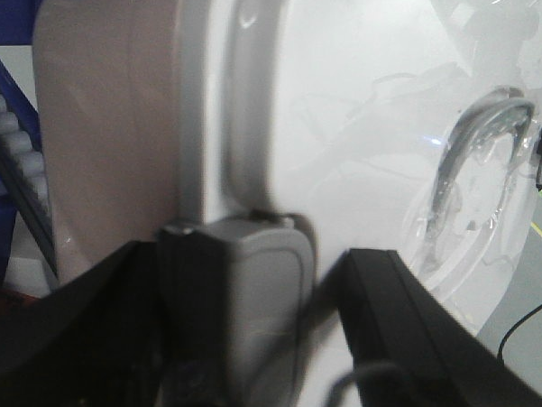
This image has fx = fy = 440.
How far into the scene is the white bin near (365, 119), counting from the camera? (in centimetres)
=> Roughly 11.2 cm from the viewpoint.
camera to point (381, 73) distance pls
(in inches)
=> About 4.3 in from the camera.
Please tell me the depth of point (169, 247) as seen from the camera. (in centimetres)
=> Approximately 9.1 cm.
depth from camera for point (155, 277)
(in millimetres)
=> Around 94 mm.
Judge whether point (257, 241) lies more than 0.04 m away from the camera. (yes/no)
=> Yes.
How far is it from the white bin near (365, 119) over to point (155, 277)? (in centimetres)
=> The distance is about 6.3 cm.
